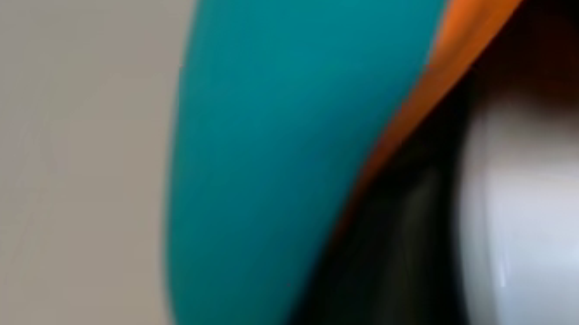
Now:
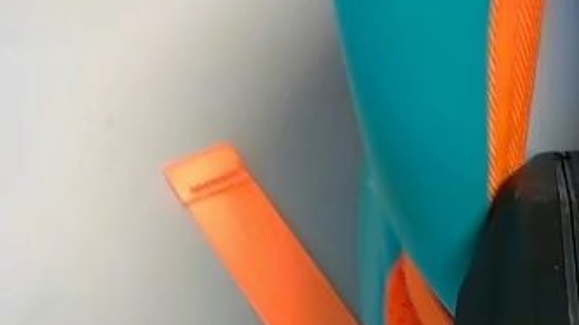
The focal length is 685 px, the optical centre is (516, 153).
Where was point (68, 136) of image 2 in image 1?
out of view
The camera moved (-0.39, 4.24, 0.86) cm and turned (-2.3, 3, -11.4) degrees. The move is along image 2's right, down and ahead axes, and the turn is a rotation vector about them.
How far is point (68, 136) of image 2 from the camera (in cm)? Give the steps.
Match in image 1: out of view, so can't triangulate
Depth ≈ 24.8 cm
